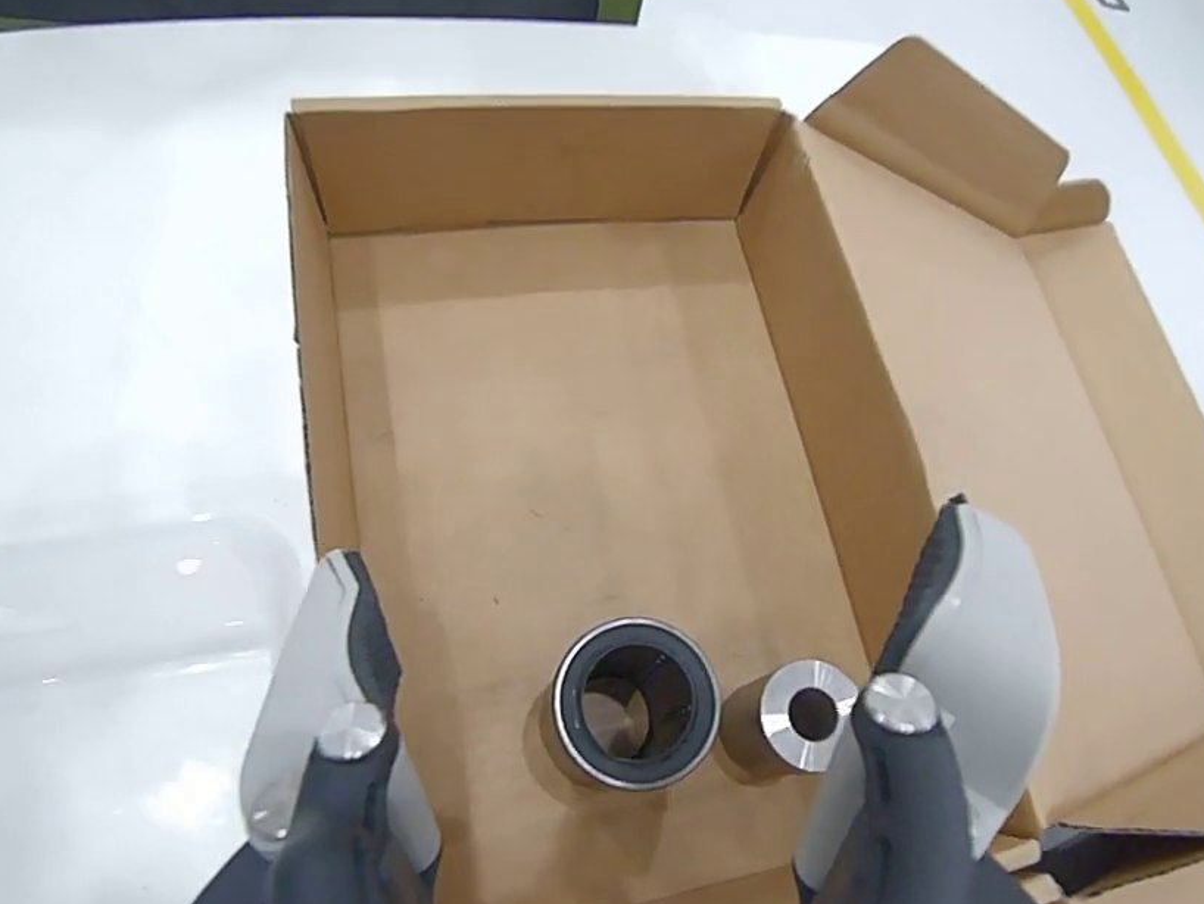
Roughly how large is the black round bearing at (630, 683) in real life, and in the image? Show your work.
True size ≈ 5.1 cm
Edge pixels: (619, 620), (650, 789)
Apparent size = √((650 - 619)² + (789 - 620)²) = 172 px
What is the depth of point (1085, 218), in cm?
42.5
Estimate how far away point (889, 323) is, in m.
0.287
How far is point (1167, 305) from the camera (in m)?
1.330
